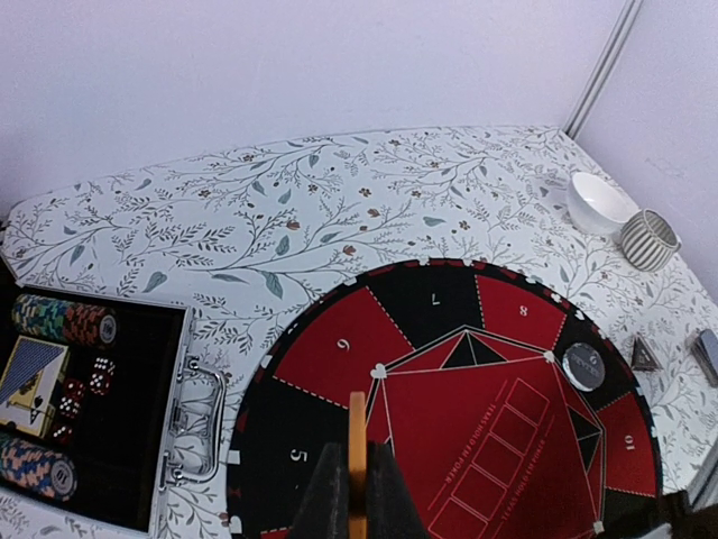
> Tell me the distance from the camera to the point at 82,36. Use centimeters.
30.0 cm, roughly.
> What is the distance between the point at 171,383 and the point at 82,36, measured point to point? Use centimeters.
Somewhere around 38.6 cm.
> From the camera's point of view, is the point at 30,155 more than 20 cm away? Return a boolean.
true
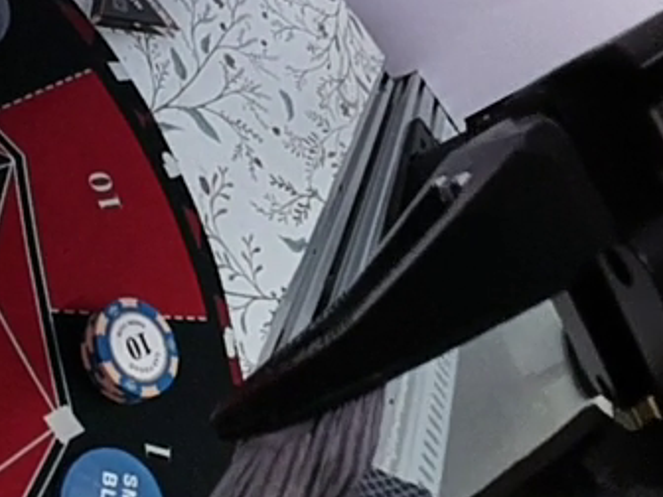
> Tell me the distance from the camera to the point at 188,405. Use centimeters.
28.6 cm, roughly.
> What is the distance between the point at 188,405 and the point at 310,125, measured point to point? Use centimeters.
Somewhere around 26.6 cm.
> From the camera's point of view, is the point at 310,125 more than 37 cm away? Return a boolean.
true
